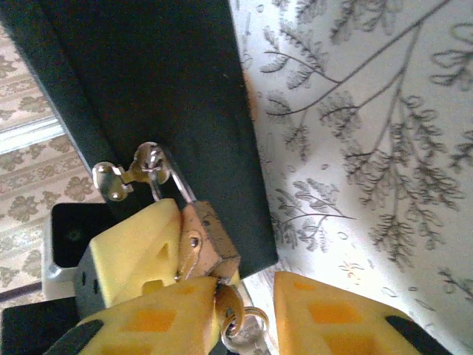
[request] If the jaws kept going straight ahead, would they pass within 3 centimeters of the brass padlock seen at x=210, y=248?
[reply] yes
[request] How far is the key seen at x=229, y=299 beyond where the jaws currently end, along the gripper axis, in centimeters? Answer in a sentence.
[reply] Counting only the direction the gripper points, the key seen at x=229, y=299 is ahead of the jaw tips by 0.7 centimeters.
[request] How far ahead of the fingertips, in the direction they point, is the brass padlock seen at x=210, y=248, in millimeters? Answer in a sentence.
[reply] Counting only the direction the gripper points, the brass padlock seen at x=210, y=248 is ahead of the jaw tips by 11 millimeters.
